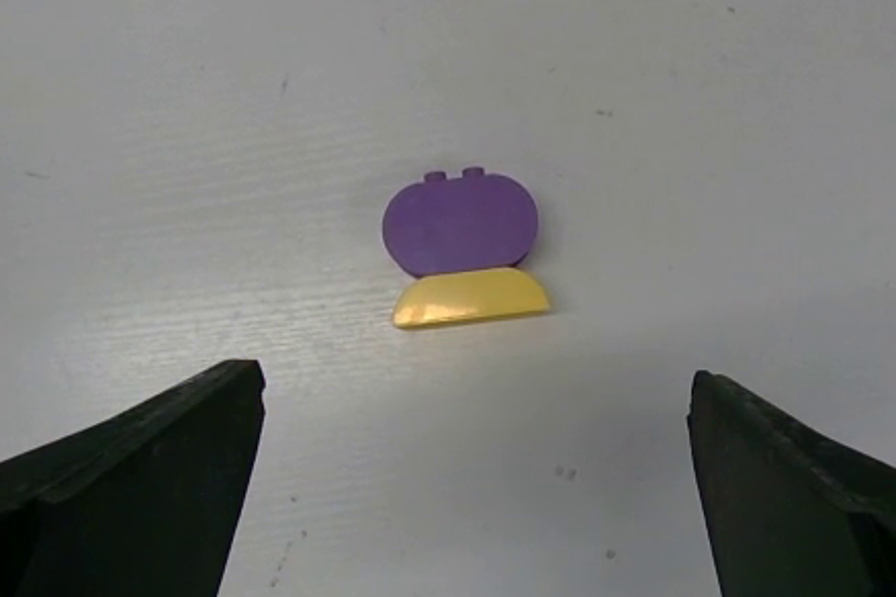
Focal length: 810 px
the purple rounded lego at x=446, y=225 how wide
No need to be exact.
38 mm

Let me know the depth of the purple rounded lego at x=446, y=225. No need to be exact.
326 mm

How much length does the purple rounded lego at x=446, y=225 have? No need to be exact.
63 mm

